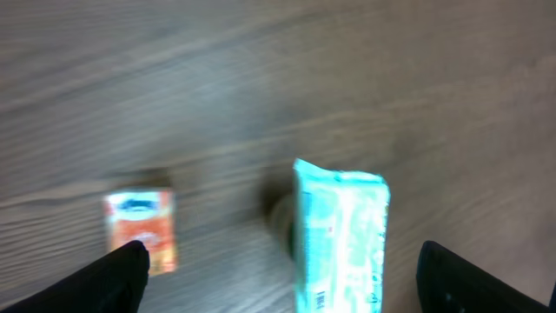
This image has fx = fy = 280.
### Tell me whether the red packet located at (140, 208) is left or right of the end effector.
From what I can see, left.

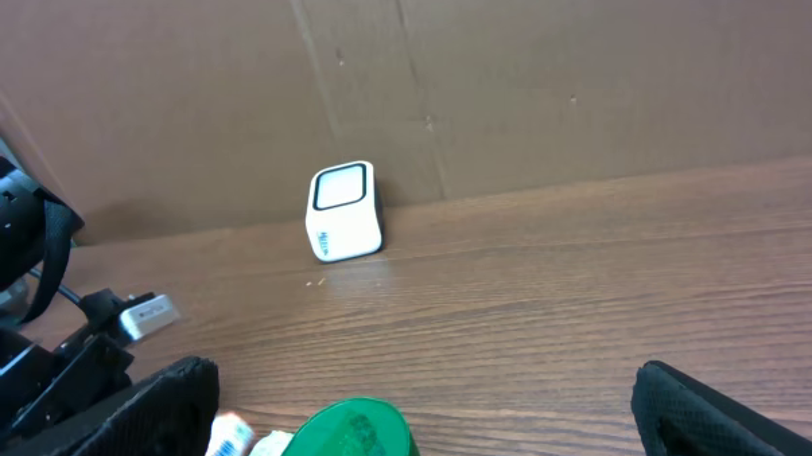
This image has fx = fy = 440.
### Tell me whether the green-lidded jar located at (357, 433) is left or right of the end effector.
From what I can see, left.

